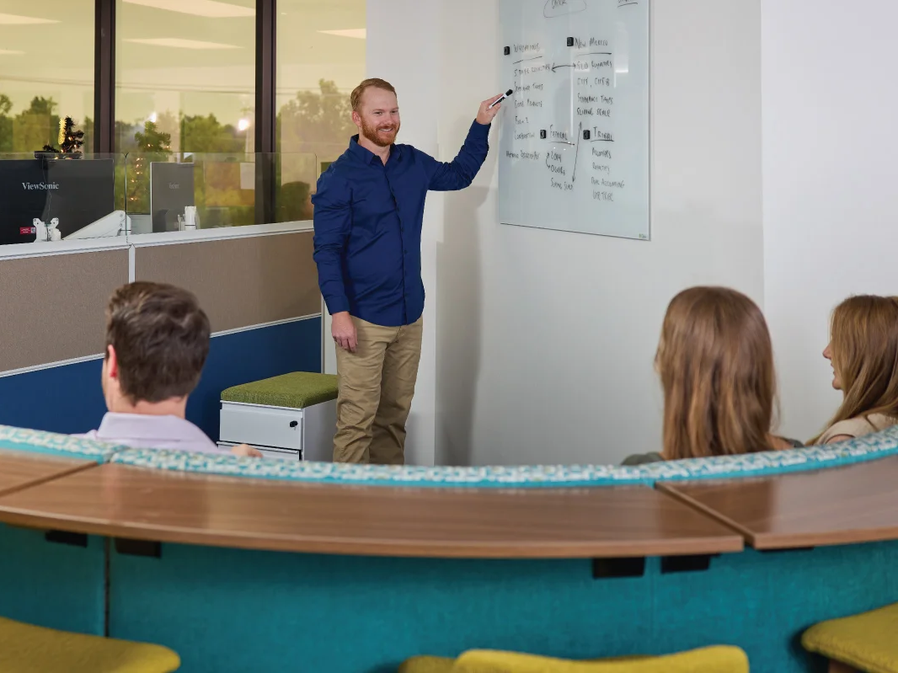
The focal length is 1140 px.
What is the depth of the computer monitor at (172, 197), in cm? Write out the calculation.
Opposite edges: (172, 162), (172, 230)
Real size ≈ 29.4 cm
Apparent size = 230 - 162 = 68 px
Distance from the camera = focal length * real size / apparent size = 1140 * 29.4 / 68 = 492.9 cm
